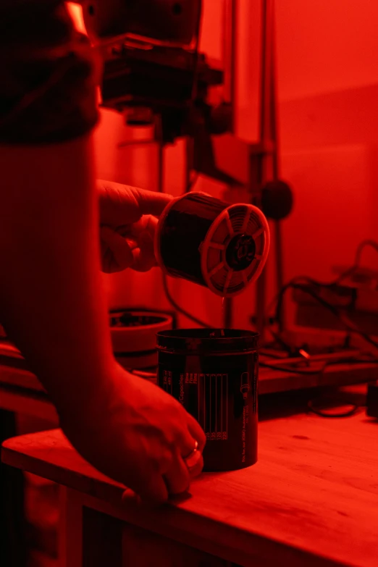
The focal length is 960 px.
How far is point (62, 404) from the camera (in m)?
0.711
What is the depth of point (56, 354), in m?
0.690
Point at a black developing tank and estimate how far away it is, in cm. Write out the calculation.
Position in the image: (215, 388)
Endpoints: (193, 329), (242, 468)
Span in pixels = sqrt((242 - 193)^2 + (468 - 329)^2) = 147 px
Real span ≈ 13.2 cm
Distance = focal length * real span / span in pixels = 960 * 13.2 / 147 = 86.2 cm
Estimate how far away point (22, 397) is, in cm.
116.5
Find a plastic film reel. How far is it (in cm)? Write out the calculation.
Position in the image: (213, 242)
Endpoints: (158, 227), (266, 257)
Span in pixels = sqrt((266 - 158)^2 + (257 - 227)^2) = 112 px
Real span ≈ 10.6 cm
Distance = focal length * real span / span in pixels = 960 * 10.6 / 112 = 90.9 cm
